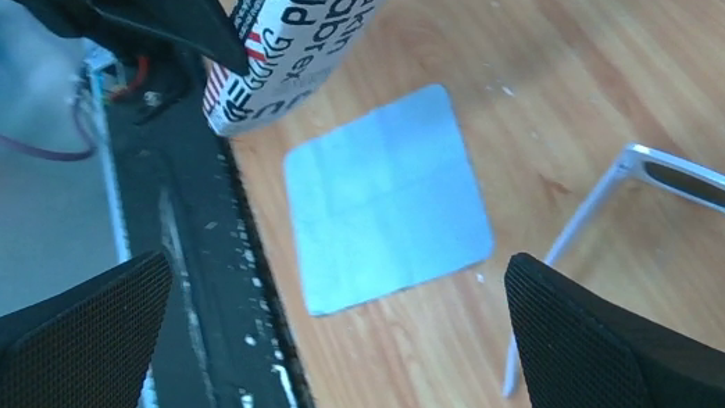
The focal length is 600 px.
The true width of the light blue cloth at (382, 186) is 5 in.
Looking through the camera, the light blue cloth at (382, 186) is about 17 in away.
